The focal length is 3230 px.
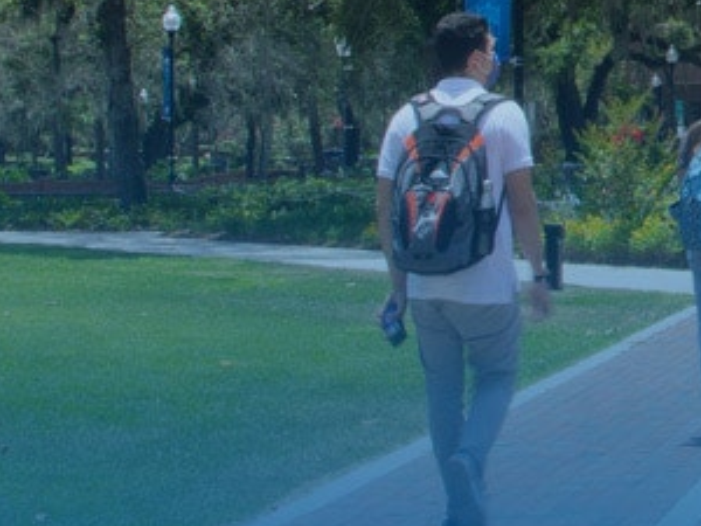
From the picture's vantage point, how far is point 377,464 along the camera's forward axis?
1054 centimetres

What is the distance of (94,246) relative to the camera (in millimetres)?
33708

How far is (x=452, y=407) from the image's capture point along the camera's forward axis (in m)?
8.36

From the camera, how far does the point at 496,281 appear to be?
821cm

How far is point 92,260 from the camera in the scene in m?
29.4

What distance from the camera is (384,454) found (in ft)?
35.8

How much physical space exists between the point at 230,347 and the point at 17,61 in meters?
54.9

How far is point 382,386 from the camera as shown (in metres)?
13.8

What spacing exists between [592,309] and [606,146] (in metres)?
8.60

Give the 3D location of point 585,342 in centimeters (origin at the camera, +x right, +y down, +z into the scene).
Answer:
(119, 41, 1667)

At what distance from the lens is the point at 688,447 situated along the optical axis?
430 inches

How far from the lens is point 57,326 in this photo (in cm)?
1874

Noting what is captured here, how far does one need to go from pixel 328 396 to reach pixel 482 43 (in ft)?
16.5

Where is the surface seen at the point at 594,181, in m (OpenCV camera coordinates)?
(2.09, -0.71, 27.99)

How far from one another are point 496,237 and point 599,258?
18.2 metres

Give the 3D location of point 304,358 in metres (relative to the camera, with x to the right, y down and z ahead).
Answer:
(-0.20, 0.45, 15.64)
